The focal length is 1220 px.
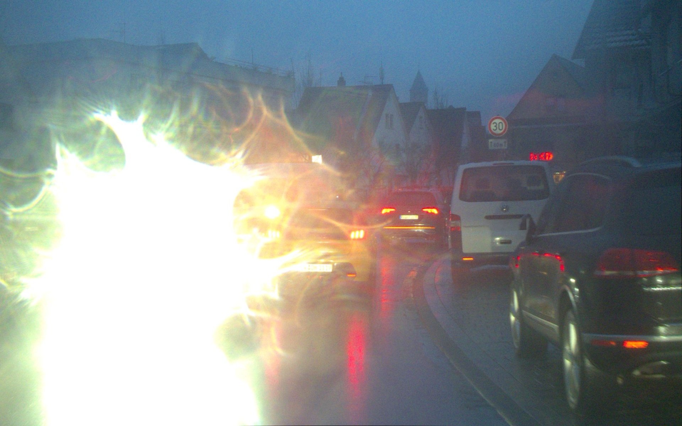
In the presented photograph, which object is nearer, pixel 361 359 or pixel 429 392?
pixel 429 392

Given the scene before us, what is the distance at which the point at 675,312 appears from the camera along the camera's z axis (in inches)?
286

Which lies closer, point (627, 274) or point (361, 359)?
point (627, 274)

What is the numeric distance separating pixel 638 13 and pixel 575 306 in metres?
41.8

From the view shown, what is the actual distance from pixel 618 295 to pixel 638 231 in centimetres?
41

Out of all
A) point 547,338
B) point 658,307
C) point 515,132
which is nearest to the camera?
point 658,307

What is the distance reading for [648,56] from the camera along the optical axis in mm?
46068

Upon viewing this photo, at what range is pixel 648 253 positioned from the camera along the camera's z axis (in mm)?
7333

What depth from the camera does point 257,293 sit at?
1747 cm

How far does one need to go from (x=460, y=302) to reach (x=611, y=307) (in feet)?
30.5

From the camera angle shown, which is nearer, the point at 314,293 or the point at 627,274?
the point at 627,274

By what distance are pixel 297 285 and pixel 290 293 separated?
171 millimetres

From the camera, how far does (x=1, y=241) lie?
34.4m

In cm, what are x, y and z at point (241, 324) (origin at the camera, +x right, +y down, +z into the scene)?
(-140, 166, 1749)

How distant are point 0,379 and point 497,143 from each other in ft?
88.4

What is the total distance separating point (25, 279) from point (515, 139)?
17.3m

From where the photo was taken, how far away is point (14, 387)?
31.5 ft

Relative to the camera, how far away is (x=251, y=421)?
27.2 feet

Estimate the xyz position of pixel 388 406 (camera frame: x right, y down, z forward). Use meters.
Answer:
(0.36, 1.43, 8.88)

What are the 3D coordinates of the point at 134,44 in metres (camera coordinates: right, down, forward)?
(-11.69, -9.38, 69.77)

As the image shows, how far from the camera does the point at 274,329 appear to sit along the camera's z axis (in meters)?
17.4

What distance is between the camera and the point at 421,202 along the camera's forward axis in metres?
33.8

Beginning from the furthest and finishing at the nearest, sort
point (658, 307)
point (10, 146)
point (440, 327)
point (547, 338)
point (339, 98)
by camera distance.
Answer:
point (10, 146)
point (339, 98)
point (440, 327)
point (547, 338)
point (658, 307)
